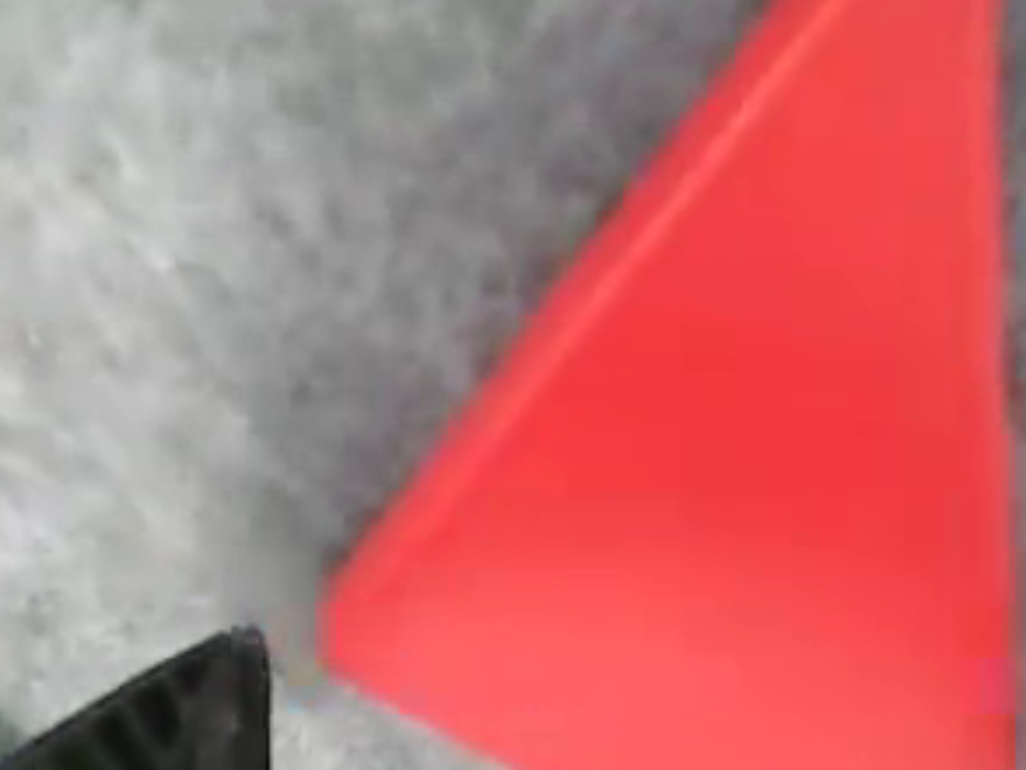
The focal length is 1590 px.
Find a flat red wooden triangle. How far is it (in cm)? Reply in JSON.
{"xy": [765, 544], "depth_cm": 11.2}
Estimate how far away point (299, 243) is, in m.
0.108
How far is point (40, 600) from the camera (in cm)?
12.5
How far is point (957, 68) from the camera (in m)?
0.095
